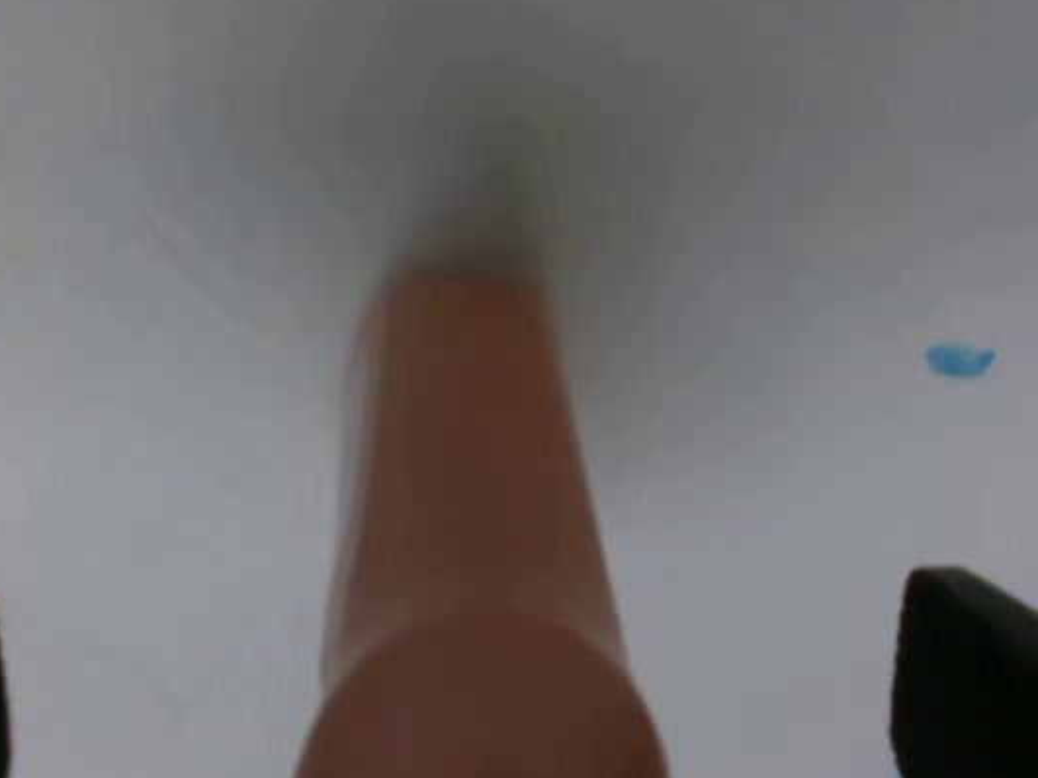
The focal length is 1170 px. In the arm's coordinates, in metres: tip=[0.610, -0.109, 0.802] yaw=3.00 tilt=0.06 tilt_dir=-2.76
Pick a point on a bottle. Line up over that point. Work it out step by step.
Bottle: at (462, 509)
Going straight down, the gripper lands at: (421, 386)
Error right in the image ≈ 0.001 m
Error up in the image ≈ 0.017 m (measured in the arm's xy plane; from this camera angle, the point appears below the landing spot)
Image right, in the arm's axes = (cos(yaw), sin(yaw)) = (cos(3.00), sin(3.00)) = (-0.990, 0.141)
Image up, in the arm's axes = (-sin(yaw), cos(yaw)) = (-0.141, -0.990)
Move = error right × image right + error up × image up = 0.001 × (-0.990, 0.141) + 0.017 × (-0.141, -0.990) = (-0.003, -0.017) m
Goal = tip + move = (0.610, -0.109) + (-0.003, -0.017) = (0.607, -0.126) m
Distance to move = √((-0.003)² + (-0.017)²) = 0.017 m
Lined up before the move (within 0.02 m)? 0.017 < 0.02, so yes
